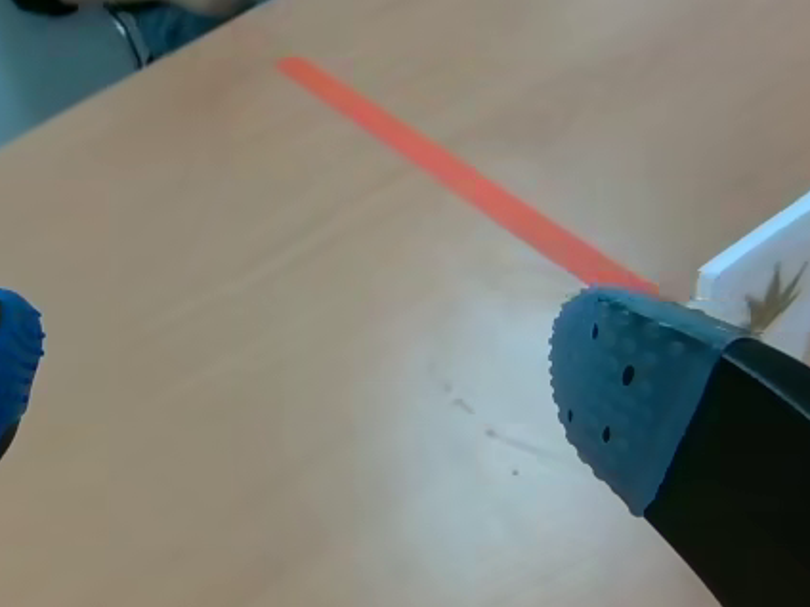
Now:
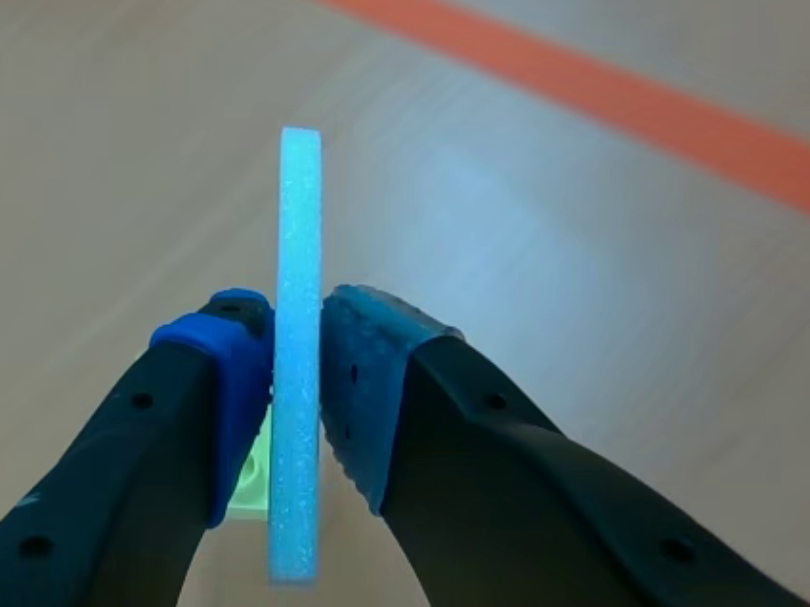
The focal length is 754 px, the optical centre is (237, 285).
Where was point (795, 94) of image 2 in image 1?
[615, 239]
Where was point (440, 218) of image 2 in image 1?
[408, 266]
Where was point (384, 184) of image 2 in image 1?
[382, 243]
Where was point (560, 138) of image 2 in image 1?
[486, 237]
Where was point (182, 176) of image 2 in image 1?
[265, 217]
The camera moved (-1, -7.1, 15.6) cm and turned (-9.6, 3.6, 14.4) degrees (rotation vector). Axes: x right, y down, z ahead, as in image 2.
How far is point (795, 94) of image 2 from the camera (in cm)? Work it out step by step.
In image 1: (615, 239)
Lens distortion: too large to triangulate
Depth ≈ 20.0 cm
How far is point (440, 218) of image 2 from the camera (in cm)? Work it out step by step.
In image 1: (408, 266)
Lens distortion: small
Corrected for the turn = (408, 266) rotated by (9.6, -3.6, -14.4) degrees = (336, 103)
Disparity in y = 103 − 218 = -115 px
Pixels from centre = 103 − 285 = -182 px
Depth = (focal length × move down − pixels from centre × move ahead) ÷ disparity = (754 × (-7.1) − (-182) × 15.6) ÷ (-115) = (-5353.4 − (-2839.2)) ÷ (-115) = -2514.2 ÷ (-115) = 21.9 cm
